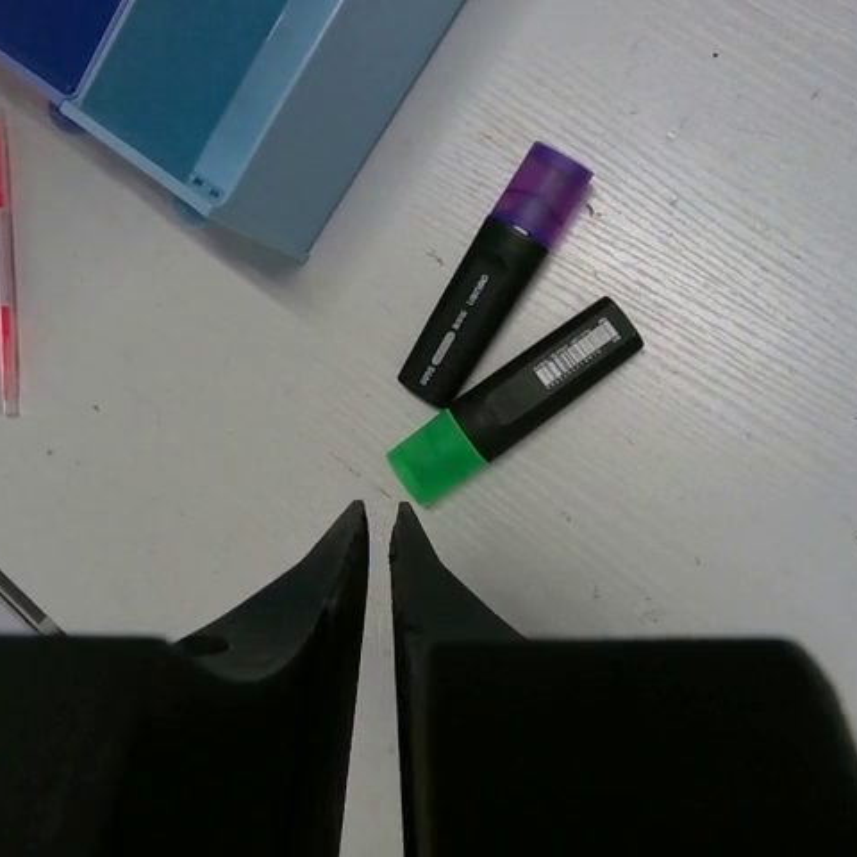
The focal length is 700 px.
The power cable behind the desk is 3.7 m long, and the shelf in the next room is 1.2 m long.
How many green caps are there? Just one
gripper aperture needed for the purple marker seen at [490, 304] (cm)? 2.7 centimeters
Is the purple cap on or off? On
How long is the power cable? The power cable is 3.7 m long.
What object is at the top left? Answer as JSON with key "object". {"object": "blue plastic box"}
